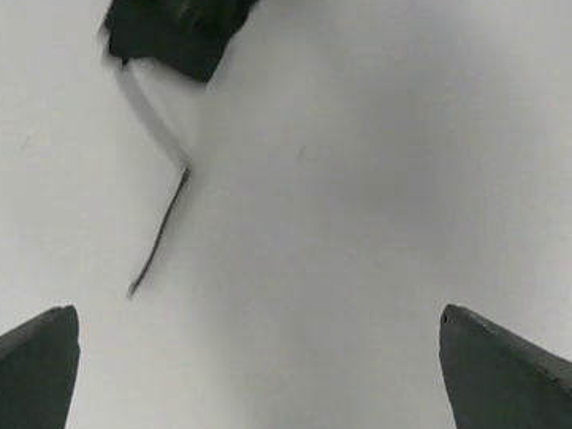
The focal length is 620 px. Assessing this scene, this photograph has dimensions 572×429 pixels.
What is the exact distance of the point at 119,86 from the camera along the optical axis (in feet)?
1.10

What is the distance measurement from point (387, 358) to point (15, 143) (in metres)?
0.25

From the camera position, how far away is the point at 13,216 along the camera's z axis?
37.5 cm

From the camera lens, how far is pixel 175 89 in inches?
12.64

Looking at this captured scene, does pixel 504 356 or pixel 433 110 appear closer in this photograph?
pixel 504 356

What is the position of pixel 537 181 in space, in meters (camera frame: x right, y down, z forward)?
(0.101, -0.013, 0.252)

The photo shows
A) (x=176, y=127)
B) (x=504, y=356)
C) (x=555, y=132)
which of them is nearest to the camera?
(x=504, y=356)

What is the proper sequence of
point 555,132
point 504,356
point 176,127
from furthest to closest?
point 176,127, point 555,132, point 504,356

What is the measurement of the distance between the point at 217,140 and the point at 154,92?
0.05 meters

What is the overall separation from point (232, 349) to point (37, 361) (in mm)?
202

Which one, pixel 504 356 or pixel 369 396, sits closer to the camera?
pixel 504 356

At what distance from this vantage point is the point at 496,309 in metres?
0.26

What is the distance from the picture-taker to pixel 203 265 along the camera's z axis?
1.049 feet

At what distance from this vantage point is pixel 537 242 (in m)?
0.25

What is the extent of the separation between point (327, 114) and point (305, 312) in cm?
9.4

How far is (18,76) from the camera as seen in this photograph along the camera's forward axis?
36.6 cm

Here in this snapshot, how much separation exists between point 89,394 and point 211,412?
3.34 inches

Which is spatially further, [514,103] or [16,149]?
[16,149]

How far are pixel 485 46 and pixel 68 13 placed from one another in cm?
22.5

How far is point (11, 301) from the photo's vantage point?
0.38m

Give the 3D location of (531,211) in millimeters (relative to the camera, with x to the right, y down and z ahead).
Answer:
(99, -1, 254)

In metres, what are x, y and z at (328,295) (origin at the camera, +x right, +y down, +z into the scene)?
(0.020, 0.038, 0.292)

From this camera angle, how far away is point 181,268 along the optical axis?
1.068 ft
